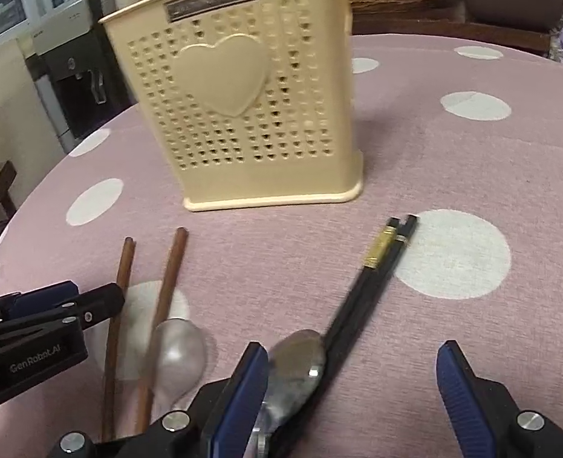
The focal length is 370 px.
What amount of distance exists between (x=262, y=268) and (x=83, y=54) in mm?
900

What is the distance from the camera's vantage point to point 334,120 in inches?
8.07

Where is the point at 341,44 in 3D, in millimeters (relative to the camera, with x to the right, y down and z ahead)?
(28, -97, 177)

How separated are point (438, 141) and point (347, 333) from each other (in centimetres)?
18.7

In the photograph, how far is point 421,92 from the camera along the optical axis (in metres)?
0.350

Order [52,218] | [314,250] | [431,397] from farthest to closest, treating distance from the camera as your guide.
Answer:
[52,218] > [314,250] > [431,397]

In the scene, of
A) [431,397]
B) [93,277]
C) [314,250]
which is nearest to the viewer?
[431,397]

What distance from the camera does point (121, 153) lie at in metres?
0.408

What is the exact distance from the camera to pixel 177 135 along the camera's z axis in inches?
9.16

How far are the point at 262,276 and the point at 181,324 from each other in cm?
5.6

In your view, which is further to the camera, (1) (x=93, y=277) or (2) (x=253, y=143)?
(1) (x=93, y=277)

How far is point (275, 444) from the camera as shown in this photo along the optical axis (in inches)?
5.24

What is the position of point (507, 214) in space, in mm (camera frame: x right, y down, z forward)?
(137, -11, 199)

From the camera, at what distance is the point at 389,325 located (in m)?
0.166

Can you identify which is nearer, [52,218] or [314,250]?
[314,250]

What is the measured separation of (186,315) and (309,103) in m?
0.136

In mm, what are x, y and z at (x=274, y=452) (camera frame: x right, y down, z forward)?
(-6, 89, 131)

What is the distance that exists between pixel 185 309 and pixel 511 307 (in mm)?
175

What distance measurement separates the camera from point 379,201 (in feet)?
0.768

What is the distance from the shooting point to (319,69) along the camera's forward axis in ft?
0.601

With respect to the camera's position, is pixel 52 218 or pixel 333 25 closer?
pixel 333 25

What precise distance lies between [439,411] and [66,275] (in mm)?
277

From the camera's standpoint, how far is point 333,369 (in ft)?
0.507
